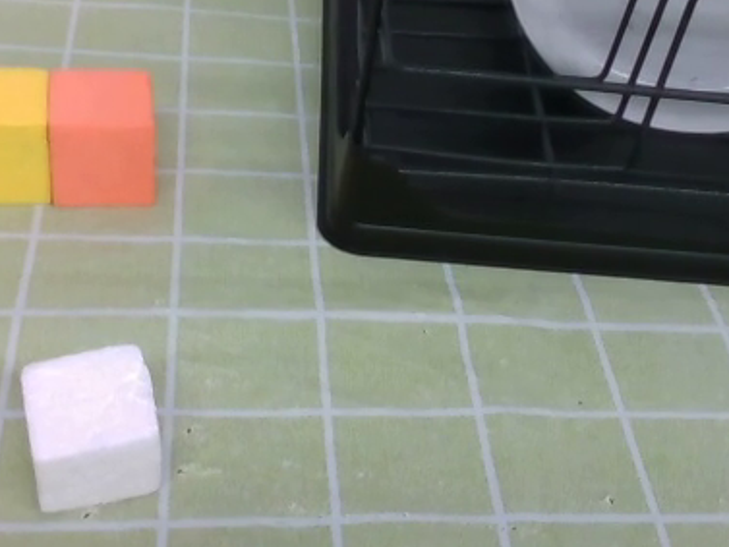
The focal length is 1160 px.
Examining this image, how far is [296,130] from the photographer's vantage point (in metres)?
0.512

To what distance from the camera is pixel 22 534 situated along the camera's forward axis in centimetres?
34.1

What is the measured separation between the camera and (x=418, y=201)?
0.439m

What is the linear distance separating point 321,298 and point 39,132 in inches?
4.73

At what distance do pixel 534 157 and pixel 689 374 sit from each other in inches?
4.36

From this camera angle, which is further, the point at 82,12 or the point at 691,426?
the point at 82,12

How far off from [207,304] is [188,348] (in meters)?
0.024

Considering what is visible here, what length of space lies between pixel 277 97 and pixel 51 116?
0.409 ft

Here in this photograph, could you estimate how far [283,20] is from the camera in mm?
586

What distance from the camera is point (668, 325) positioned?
441 millimetres

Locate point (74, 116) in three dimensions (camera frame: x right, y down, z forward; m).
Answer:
(-0.107, -0.058, 0.436)

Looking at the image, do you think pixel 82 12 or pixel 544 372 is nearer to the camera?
pixel 544 372

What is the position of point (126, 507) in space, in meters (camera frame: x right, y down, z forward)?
(-0.070, 0.070, 0.352)

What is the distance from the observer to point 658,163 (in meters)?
0.482

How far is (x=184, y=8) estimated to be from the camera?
584 mm

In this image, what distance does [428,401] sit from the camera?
0.397m

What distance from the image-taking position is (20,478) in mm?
356

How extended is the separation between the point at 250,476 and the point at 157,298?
0.287 ft

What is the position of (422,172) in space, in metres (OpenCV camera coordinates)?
(0.022, -0.038, 0.435)

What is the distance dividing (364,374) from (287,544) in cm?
7.6
